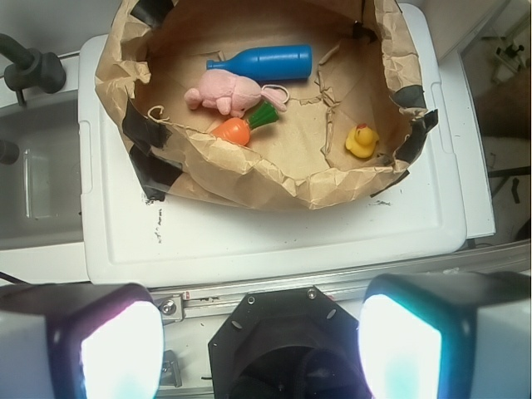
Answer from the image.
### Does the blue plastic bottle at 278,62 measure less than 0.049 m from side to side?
yep

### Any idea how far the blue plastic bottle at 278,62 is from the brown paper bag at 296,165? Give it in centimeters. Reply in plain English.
The real-world distance between the blue plastic bottle at 278,62 and the brown paper bag at 296,165 is approximately 11 cm.

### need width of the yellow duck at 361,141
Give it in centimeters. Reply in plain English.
The true width of the yellow duck at 361,141 is 3 cm.

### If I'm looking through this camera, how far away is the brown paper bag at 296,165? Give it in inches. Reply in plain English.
The brown paper bag at 296,165 lies at roughly 12 in from the camera.

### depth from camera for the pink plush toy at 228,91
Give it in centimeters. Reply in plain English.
The pink plush toy at 228,91 sits 27 cm from the camera.

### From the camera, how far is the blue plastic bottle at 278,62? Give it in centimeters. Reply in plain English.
From where the picture was taken, the blue plastic bottle at 278,62 is about 28 cm away.

